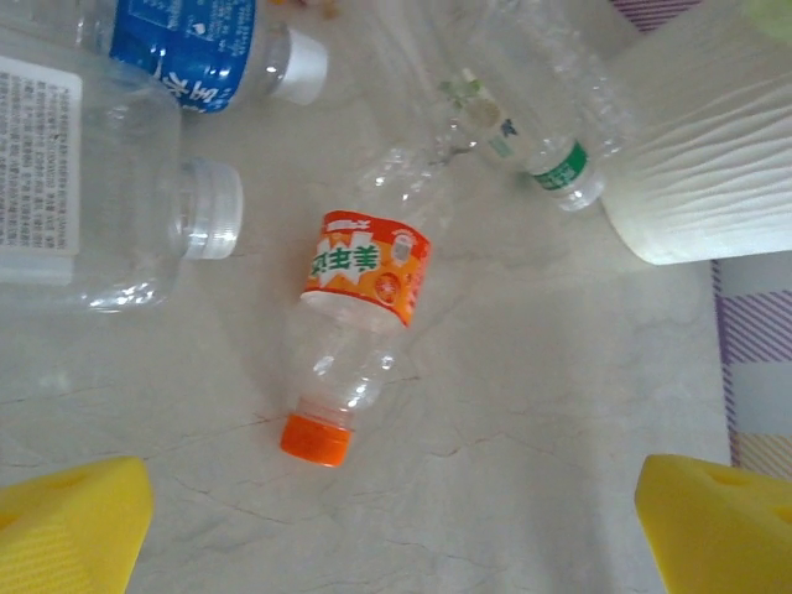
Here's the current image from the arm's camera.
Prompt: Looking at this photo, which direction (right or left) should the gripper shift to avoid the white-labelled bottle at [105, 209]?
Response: right

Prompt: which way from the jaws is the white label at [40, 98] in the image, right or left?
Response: left

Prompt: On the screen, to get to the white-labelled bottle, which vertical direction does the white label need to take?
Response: down

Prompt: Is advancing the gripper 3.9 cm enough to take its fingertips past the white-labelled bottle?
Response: no

